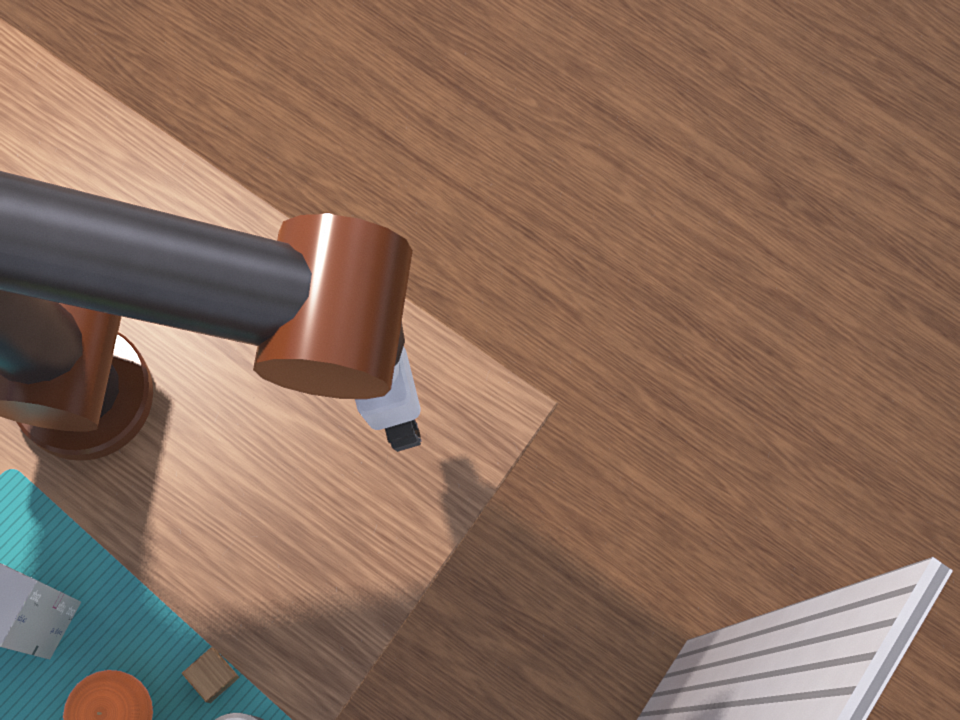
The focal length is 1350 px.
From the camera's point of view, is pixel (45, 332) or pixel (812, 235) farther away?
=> Pixel (812, 235).
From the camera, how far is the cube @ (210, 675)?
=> 1.28 m.
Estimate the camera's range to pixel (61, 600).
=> 1.25 m.
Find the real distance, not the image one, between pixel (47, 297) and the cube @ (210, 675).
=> 0.48 m.
